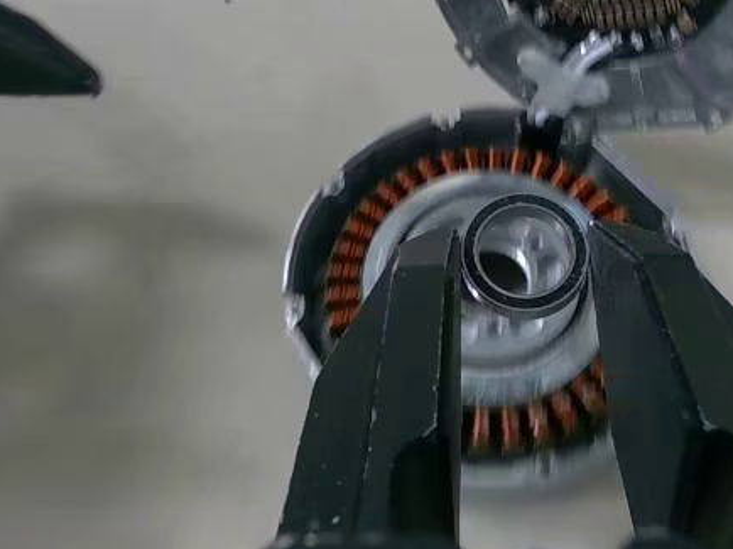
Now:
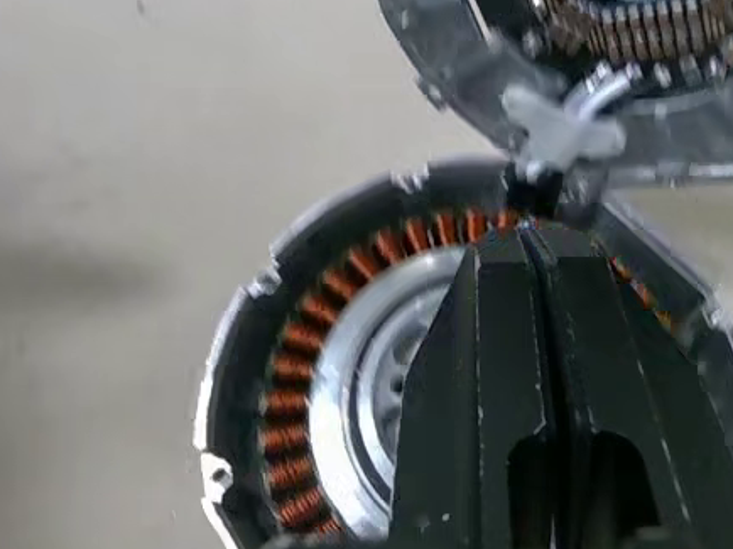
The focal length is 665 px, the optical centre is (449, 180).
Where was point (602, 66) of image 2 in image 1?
[592, 34]
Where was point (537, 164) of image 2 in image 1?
[544, 111]
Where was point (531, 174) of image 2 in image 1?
[539, 119]
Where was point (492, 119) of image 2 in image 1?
[509, 74]
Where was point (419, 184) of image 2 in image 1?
[452, 124]
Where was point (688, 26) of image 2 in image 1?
[653, 2]
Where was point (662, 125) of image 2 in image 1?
[636, 79]
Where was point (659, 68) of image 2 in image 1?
[634, 35]
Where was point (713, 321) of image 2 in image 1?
[673, 235]
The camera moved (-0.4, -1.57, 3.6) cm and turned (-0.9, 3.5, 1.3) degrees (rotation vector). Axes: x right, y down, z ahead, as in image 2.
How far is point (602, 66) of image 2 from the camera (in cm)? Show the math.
Same point in image 1: (592, 34)
Lens distortion: small
With the camera's turn undone = (592, 34) rotated by (0.9, -3.5, -1.3) degrees = (547, 22)
Disparity in x = 547 - 602 = -55 px
Pixels from centre = 547 - 449 = 98 px
Depth = (focal length * move right - pixels from centre * move ahead) / disparity = (665 * (-0.4) - 98 * 3.6) / (-55) = (-266 - 352.8) / (-55) = -618.8 / (-55) = 11.3 cm
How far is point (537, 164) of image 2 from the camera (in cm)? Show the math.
Same point in image 1: (544, 111)
Lens distortion: small
With the camera's turn undone = (544, 111) rotated by (0.9, -3.5, -1.3) degrees = (501, 99)
Disparity in y = 99 - 164 = -65 px
Pixels from centre = 99 - 180 = -81 px
Depth = (focal length * move down - pixels from centre * move ahead) / disparity = (665 * (-1.57) - (-81) * 3.6) / (-65) = (-1044.05 - (-291.6)) / (-65) = -752.45 / (-65) = 11.6 cm
